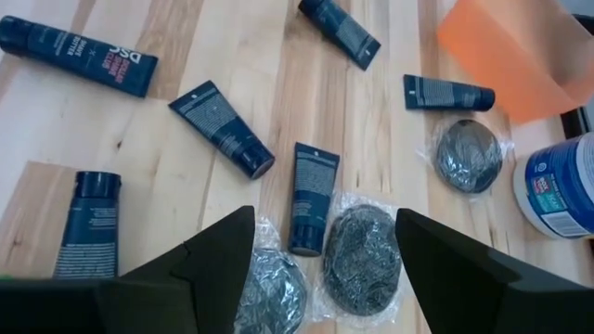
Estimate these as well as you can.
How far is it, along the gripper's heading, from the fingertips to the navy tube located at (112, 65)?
0.171 m

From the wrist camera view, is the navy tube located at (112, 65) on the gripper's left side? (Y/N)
Y

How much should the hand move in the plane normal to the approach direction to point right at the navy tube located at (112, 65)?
0.167 m left, then 0.049 m up

